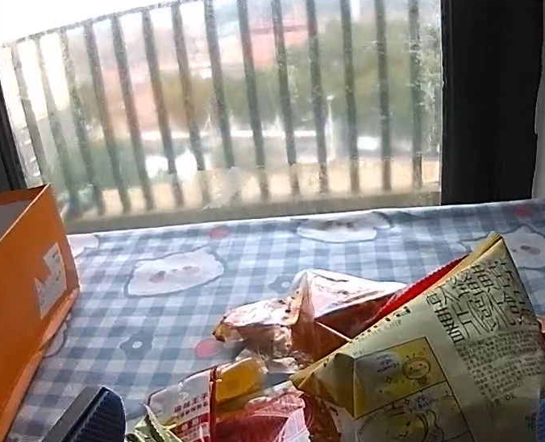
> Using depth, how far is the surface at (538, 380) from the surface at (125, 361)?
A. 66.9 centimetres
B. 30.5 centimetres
B.
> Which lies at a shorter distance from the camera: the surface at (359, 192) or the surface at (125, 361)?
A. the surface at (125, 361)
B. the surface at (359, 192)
A.
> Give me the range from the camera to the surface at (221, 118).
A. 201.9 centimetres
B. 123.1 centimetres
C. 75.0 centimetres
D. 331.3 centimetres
C.
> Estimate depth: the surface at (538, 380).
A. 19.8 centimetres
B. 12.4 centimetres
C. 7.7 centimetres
A.
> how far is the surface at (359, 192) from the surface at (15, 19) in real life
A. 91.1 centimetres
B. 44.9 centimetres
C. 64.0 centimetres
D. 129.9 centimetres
C.
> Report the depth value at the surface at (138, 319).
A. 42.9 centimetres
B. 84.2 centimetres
A.
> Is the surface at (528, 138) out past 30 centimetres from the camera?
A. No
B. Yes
B.
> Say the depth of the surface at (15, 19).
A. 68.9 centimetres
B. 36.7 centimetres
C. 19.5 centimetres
A.
